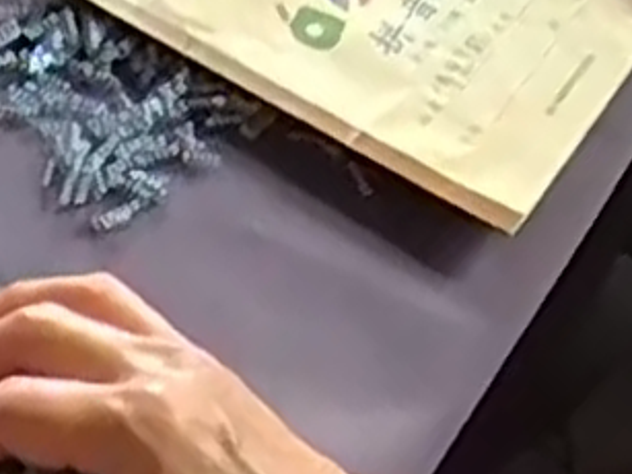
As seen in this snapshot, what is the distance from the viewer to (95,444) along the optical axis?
0.323 metres

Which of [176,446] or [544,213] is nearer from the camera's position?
[176,446]

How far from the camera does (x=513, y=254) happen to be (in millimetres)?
437

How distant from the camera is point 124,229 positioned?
432 millimetres

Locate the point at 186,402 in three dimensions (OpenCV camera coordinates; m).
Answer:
(-0.033, 0.041, 0.330)

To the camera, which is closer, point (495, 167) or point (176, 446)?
point (176, 446)

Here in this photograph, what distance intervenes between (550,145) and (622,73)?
0.044 meters

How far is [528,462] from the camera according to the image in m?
0.812

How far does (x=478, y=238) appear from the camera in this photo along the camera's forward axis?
43.7 cm

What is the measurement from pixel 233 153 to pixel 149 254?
0.162 ft

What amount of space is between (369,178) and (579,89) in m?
0.083

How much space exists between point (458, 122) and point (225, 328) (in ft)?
0.365

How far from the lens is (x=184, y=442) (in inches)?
12.67

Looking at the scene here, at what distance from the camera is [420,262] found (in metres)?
0.437

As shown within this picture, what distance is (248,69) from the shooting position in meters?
0.464

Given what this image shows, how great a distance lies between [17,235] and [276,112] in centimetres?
10.0

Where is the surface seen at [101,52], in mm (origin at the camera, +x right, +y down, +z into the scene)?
(-78, -67, 470)

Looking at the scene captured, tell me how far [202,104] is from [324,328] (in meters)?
0.095

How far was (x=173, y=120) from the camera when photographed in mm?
455

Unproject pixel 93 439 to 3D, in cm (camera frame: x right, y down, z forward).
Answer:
(-5.5, 5.0, 32.3)
